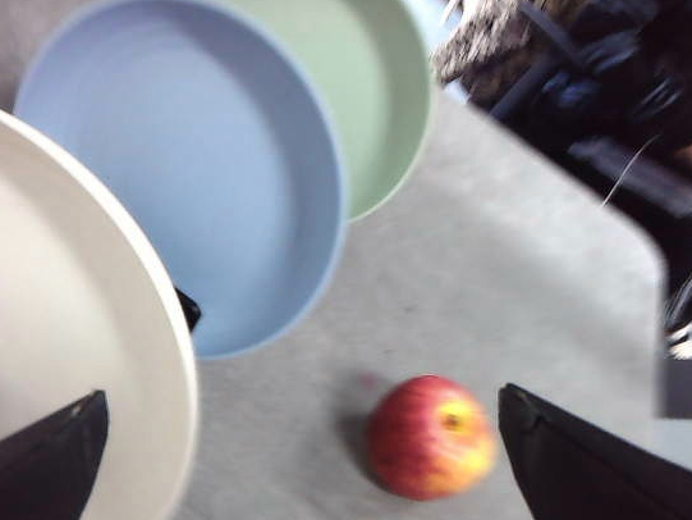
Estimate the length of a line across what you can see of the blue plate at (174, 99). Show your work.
Physical size ≈ 19.0 cm
Endpoints: (92, 5), (315, 298)
Apparent size = √((315 - 92)² + (298 - 5)²) = 368 px
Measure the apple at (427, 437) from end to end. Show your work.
Physical size ≈ 8.0 cm
Endpoints: (368, 457), (486, 418)
Apparent size = √((486 - 368)² + (457 - 418)²) = 124 px
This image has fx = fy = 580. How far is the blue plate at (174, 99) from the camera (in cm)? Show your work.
Distance = focal length × physical size / apparent size = 580 × 19.0 / 368 = 29.9 cm
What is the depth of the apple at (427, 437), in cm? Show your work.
Distance = focal length × physical size / apparent size = 580 × 8.0 / 124 = 37.4 cm
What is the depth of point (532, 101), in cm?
138.7
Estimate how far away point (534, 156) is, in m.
0.742
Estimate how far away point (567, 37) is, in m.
1.246
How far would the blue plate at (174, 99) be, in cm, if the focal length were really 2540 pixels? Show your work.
Distance = focal length × physical size / apparent size = 2540 × 19.0 / 368 = 131.1 cm
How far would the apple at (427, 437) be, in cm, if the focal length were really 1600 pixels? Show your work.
Distance = focal length × physical size / apparent size = 1600 × 8.0 / 124 = 103.2 cm
